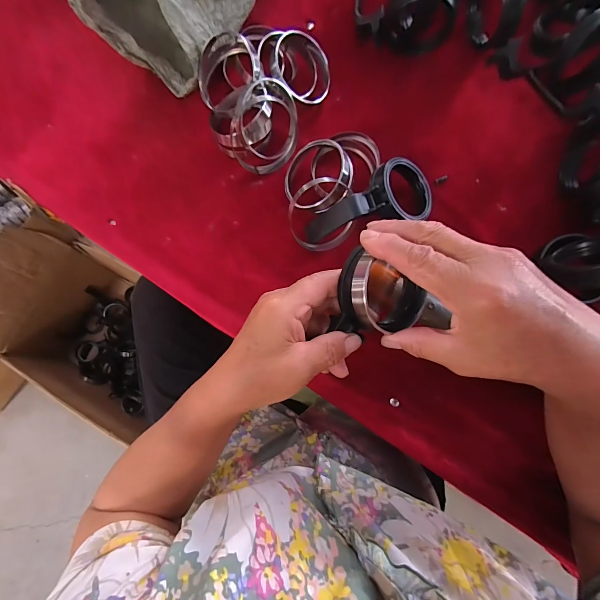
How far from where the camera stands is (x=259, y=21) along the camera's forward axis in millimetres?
426

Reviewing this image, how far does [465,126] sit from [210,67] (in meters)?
0.297

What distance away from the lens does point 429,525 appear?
0.247 metres

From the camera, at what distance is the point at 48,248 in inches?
31.66

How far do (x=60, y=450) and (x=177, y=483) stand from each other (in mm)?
1122

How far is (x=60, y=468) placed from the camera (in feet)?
3.387

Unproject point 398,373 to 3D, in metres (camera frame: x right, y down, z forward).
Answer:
(0.099, 0.078, 0.336)

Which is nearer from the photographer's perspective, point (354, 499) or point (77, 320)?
point (354, 499)

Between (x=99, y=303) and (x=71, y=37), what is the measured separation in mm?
786

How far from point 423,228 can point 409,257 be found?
24mm

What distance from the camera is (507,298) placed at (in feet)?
0.618

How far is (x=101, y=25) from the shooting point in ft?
1.265

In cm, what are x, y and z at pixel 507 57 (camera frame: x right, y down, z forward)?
(22.4, -26.2, 40.2)

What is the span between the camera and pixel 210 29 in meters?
0.373

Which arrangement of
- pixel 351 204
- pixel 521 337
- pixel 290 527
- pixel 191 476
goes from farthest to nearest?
1. pixel 351 204
2. pixel 191 476
3. pixel 290 527
4. pixel 521 337

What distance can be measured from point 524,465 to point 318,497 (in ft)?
0.657

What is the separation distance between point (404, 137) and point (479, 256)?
259 millimetres

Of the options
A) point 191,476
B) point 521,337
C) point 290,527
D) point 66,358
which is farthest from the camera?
point 66,358

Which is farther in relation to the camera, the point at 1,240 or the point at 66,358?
the point at 66,358

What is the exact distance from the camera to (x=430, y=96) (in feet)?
1.368

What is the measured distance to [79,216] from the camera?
36.7cm

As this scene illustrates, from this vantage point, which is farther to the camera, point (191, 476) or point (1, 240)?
point (1, 240)

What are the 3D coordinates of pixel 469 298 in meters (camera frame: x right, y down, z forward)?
(0.096, 0.001, 0.196)
